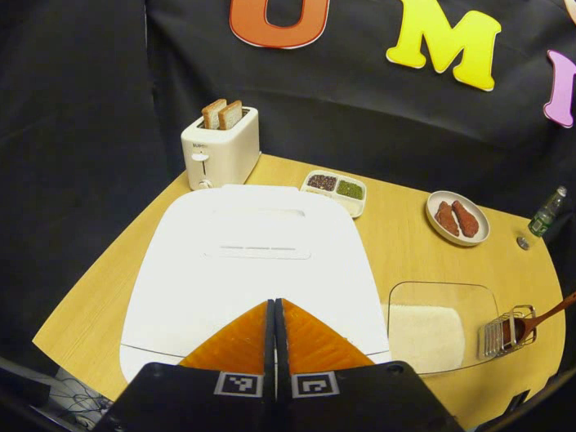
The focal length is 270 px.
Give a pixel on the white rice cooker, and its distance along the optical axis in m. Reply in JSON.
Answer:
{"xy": [252, 251], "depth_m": 0.236}

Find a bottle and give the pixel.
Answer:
(547, 210)

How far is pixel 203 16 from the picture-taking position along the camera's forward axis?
47.6 centimetres

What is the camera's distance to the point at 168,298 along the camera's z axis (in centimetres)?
18.3

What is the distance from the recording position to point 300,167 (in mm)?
656

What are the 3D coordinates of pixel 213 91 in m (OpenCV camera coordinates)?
(-0.213, -0.401, 0.643)

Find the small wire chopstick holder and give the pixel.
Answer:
[500,336]

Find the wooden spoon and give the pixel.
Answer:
(545, 313)

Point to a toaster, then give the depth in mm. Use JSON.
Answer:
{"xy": [222, 148], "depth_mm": 449}

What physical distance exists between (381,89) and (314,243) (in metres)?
0.565

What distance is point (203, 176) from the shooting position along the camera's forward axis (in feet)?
1.637

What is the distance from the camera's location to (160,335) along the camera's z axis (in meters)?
0.155

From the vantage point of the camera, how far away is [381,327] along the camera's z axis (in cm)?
17.6

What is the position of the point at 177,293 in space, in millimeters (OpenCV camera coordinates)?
(-87, 73, 188)

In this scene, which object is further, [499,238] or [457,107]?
[457,107]

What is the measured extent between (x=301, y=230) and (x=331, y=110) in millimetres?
518

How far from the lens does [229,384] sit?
0.223 ft

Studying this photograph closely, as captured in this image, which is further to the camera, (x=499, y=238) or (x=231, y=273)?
(x=499, y=238)

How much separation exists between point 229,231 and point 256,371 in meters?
0.181

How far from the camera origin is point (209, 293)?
194 millimetres

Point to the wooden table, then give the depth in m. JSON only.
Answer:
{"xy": [398, 251], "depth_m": 0.470}

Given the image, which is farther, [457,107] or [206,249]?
[457,107]

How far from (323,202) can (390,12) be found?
60.7 cm
